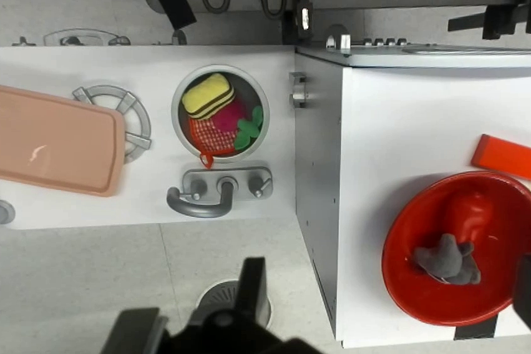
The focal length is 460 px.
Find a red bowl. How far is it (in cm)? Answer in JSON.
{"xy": [503, 263], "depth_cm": 46.9}
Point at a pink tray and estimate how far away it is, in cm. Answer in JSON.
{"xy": [48, 140], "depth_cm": 73.9}
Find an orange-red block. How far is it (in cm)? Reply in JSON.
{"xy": [520, 160], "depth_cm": 44.7}
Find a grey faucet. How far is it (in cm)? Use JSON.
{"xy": [211, 209], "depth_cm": 69.3}
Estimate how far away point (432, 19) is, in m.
1.188
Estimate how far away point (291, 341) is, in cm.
9.9
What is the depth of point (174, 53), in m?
0.740
